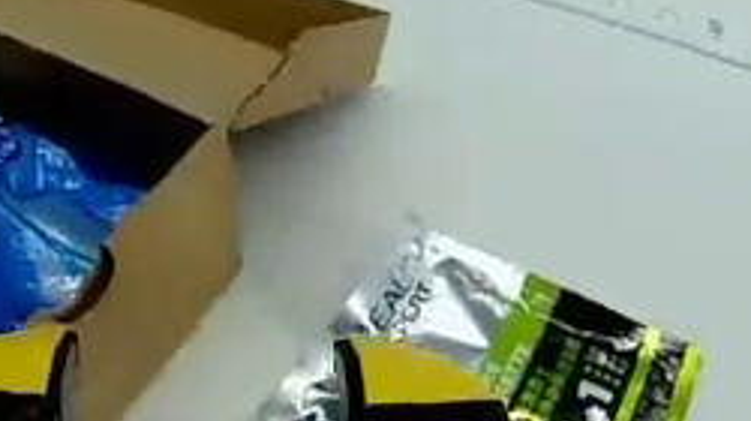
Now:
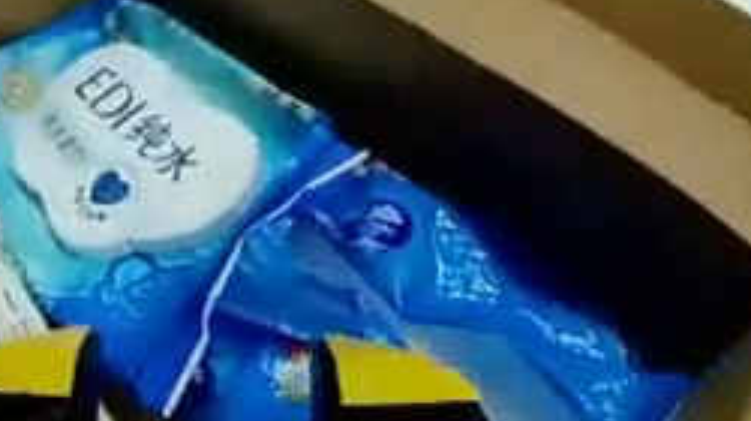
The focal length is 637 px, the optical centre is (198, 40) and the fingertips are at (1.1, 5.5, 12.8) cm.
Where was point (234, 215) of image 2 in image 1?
out of view
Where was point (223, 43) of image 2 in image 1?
out of view
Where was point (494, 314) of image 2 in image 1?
[71, 191]
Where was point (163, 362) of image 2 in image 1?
out of view
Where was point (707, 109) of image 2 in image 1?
[237, 46]
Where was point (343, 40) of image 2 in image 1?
[4, 63]
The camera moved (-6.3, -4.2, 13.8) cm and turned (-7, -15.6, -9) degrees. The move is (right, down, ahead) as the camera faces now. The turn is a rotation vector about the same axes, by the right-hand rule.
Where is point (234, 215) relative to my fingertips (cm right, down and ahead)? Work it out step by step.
In image 1: out of view, so can't triangulate
Estimated depth ≈ 18.9 cm
Right of the camera = (x - centre x) × depth / focal length = (234 - 198) × 18.9 / 637 = 1.1 cm
Down from the camera = (y - centre y) × depth / focal length = (215 - 40) × 18.9 / 637 = 5.2 cm
Offset = (right, down, depth) - fingertips = (1.1, 5.2, 18.9) - (1.1, 5.5, 12.8) = (0.0, -0.3, 6.1) cm
Would the fingertips close on that exact spot? no
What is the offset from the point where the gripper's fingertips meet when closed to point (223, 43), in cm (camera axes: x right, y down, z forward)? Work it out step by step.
In image 1: out of view, so can't triangulate
Estimated depth ≈ 25.1 cm
Right of the camera = (x - centre x) × depth / focal length = (223 - 198) × 25.1 / 637 = 1.0 cm
Down from the camera = (y - centre y) × depth / focal length = (43 - 40) × 25.1 / 637 = 0.1 cm
Offset = (right, down, depth) - fingertips = (1.0, 0.1, 25.1) - (1.1, 5.5, 12.8) = (-0.1, -5.4, 12.3) cm
Would the fingertips close on that exact spot? no
